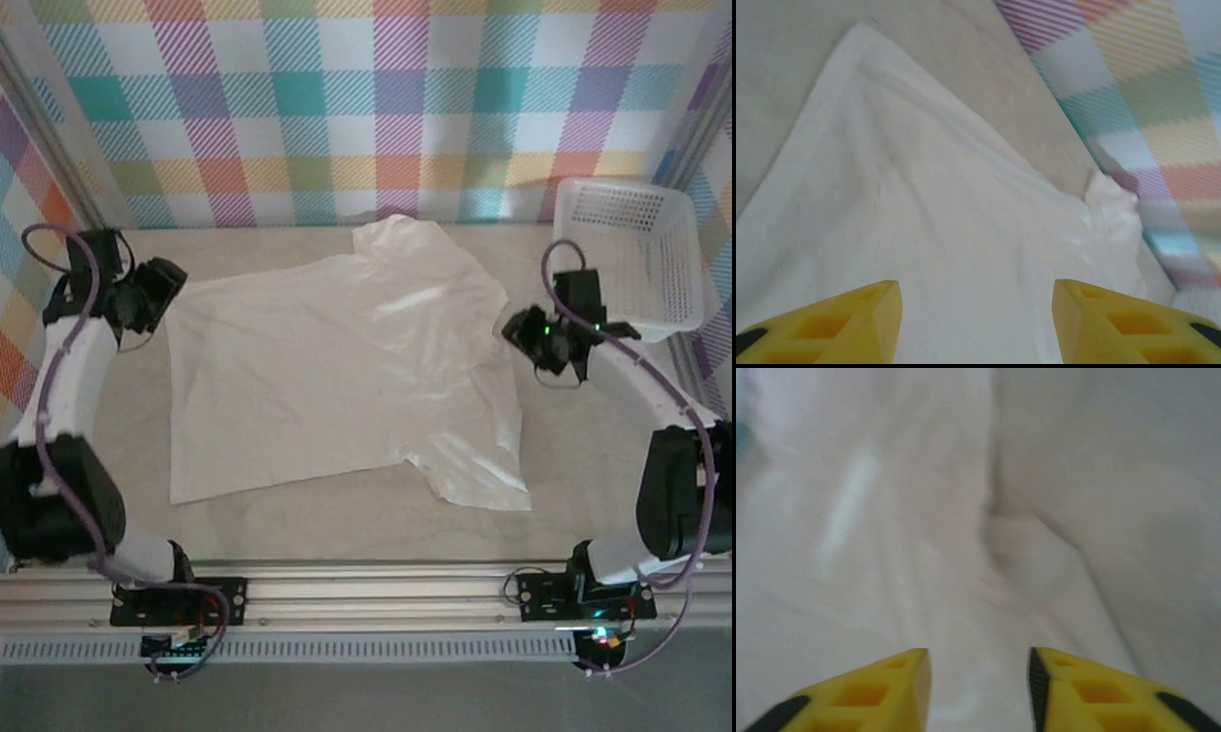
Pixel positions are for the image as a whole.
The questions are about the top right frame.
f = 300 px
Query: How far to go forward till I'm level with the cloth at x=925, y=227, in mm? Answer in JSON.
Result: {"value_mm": 185}
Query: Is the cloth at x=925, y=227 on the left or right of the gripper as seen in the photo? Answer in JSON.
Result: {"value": "left"}
